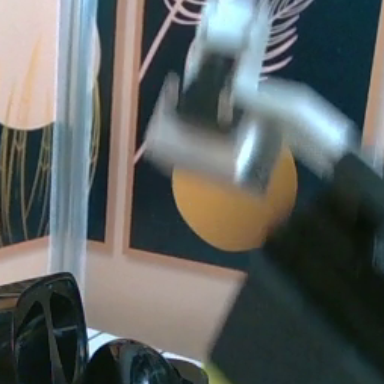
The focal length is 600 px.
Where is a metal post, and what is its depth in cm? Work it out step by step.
Location: (76, 76)
Edges: (56, 79), (94, 80)
Size in the image = √((94 - 56)² + (80 - 79)²) = 38 px
True size ≈ 5.5 cm
Distance = focal length · true size / size in the image = 600 · 5.5 / 38 = 86.8 cm
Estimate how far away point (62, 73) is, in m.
0.872
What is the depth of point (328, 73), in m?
0.709
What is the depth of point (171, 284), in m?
0.871
